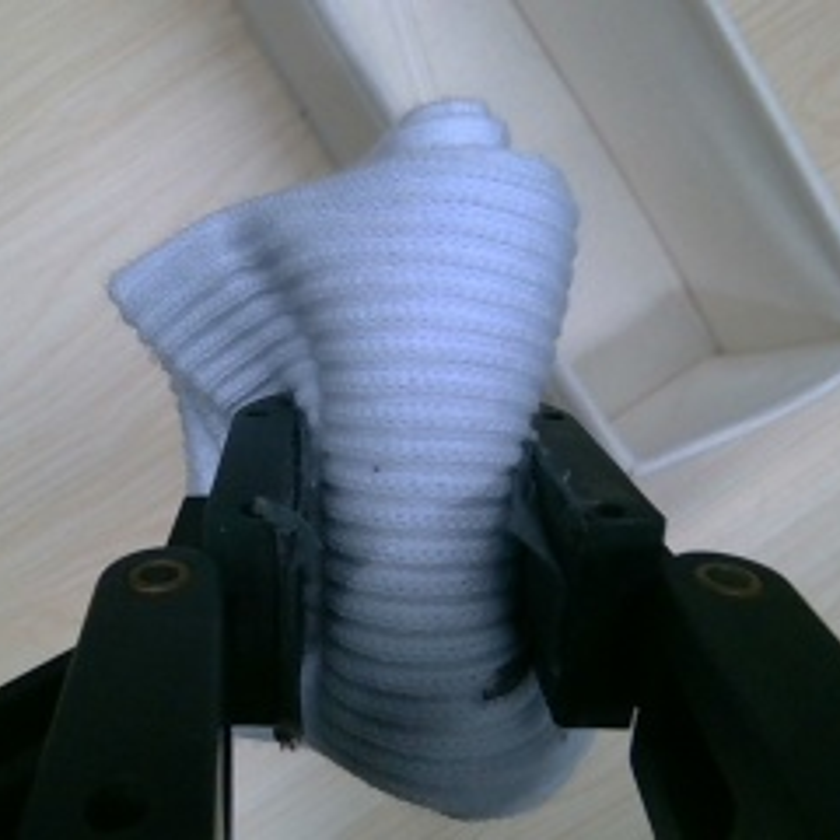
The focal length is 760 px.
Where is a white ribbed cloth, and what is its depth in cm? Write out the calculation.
Position in the image: (365, 292)
Edges: (316, 184), (557, 785)
Span in the image = sqrt((557 - 316)^2 + (785 - 184)^2) = 648 px
Actual span ≈ 8.4 cm
Depth = focal length * actual span / span in the image = 760 * 8.4 / 648 = 9.9 cm
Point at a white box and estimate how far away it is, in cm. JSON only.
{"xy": [733, 313], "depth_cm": 30.2}
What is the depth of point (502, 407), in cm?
9.5
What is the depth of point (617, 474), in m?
0.086
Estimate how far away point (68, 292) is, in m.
0.323
